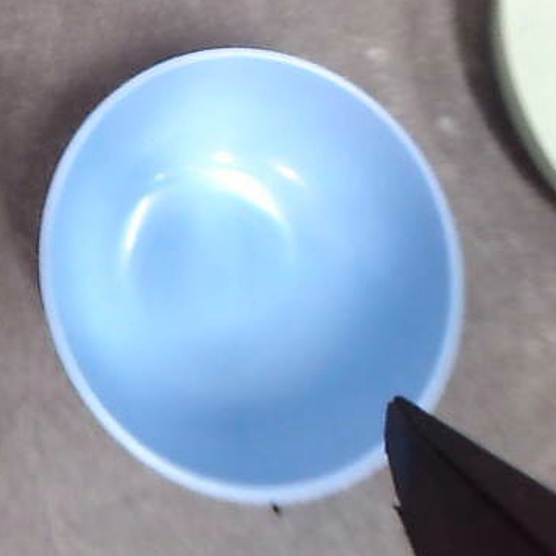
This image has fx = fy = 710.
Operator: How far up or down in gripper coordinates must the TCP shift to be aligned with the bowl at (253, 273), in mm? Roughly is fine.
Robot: down 28
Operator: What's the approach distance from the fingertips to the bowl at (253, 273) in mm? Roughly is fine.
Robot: 138
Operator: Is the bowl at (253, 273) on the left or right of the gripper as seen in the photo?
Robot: right
